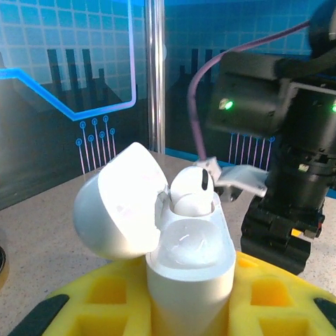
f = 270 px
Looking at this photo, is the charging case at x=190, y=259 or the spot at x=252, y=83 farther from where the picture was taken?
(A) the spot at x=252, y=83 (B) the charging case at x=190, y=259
A
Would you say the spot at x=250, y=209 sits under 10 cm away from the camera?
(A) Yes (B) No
B
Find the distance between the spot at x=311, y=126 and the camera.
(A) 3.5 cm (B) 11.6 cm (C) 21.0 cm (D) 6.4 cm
C
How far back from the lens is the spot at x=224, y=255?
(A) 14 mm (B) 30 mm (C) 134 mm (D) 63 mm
D
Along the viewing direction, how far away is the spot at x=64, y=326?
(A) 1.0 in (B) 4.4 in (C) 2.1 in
C
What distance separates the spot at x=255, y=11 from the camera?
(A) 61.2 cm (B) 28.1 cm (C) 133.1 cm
A
